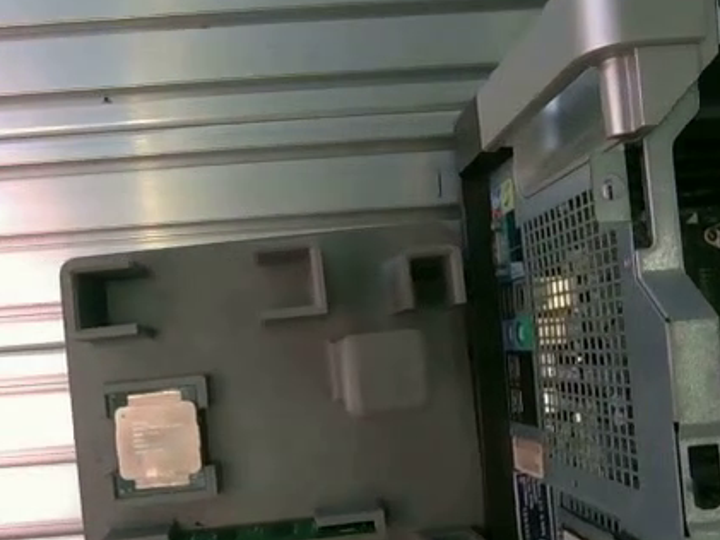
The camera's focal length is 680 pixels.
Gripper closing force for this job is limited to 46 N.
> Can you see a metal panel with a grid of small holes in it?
Yes, there is a perforated metal panel on the right side of the view.
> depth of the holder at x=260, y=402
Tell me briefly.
The camera is 359 millimetres from the holder at x=260, y=402.
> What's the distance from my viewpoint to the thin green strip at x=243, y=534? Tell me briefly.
Approximately 340 millimetres.
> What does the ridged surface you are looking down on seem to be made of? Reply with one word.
Metal
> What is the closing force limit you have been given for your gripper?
My gripper's closing force is limited to 46 N.
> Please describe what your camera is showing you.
A dark grey tray with raised holders, one of them holding a processor chip, sits on a ridged metal surface beside an open computer chassis.
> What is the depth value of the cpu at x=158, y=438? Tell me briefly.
Roughly 335 millimetres.
